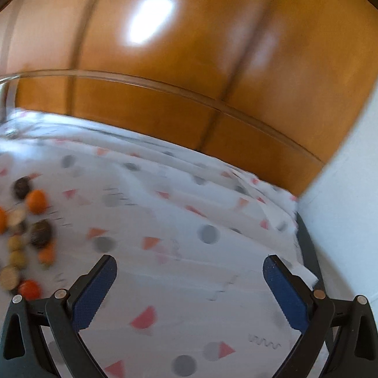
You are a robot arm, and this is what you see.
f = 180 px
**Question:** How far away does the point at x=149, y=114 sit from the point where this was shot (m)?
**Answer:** 0.394 meters

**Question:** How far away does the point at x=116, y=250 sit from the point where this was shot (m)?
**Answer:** 0.223 meters

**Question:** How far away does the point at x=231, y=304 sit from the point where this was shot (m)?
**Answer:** 0.216 meters

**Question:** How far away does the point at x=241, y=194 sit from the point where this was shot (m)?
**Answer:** 0.368 meters

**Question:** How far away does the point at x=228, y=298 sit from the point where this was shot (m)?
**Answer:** 0.222 meters

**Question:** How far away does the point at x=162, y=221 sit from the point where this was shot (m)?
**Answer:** 0.287 meters

